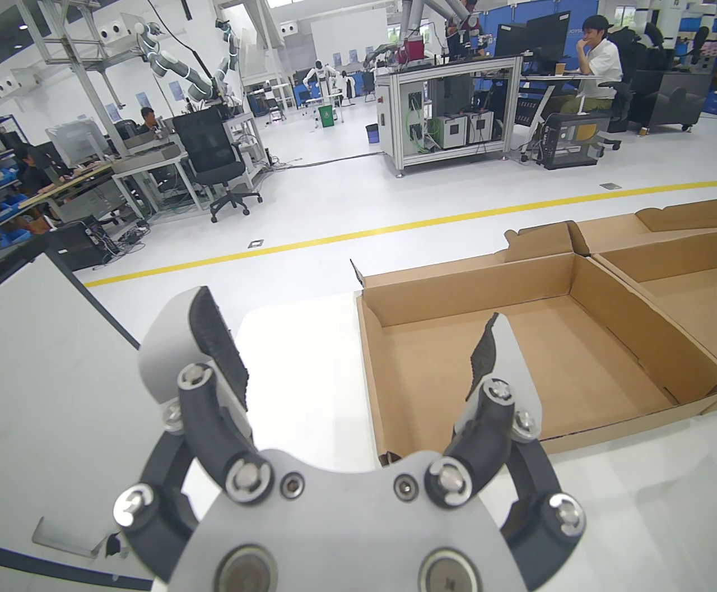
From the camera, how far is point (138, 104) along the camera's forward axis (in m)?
3.930

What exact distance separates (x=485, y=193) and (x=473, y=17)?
185.5 centimetres

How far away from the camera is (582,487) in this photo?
21.7cm

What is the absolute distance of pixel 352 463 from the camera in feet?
0.918

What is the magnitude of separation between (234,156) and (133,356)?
9.872 ft

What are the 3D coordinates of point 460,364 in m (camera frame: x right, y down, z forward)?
(0.140, 0.081, 0.335)

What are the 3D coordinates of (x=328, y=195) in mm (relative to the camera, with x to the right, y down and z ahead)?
(-226, -1120, 2885)

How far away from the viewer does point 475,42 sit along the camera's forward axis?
269.5 cm

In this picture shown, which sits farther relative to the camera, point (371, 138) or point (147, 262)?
point (371, 138)

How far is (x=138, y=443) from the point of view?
18.82 inches

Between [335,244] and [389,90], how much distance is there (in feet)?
5.694

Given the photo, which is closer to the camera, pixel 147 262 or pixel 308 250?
pixel 308 250

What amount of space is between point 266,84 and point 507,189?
5.984m

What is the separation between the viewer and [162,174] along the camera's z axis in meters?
3.552

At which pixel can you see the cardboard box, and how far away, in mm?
(471, 295), 390 mm

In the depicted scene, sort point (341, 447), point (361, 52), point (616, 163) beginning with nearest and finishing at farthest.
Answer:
point (341, 447) → point (616, 163) → point (361, 52)

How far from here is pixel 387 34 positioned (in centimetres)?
451.6

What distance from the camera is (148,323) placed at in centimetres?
173.9
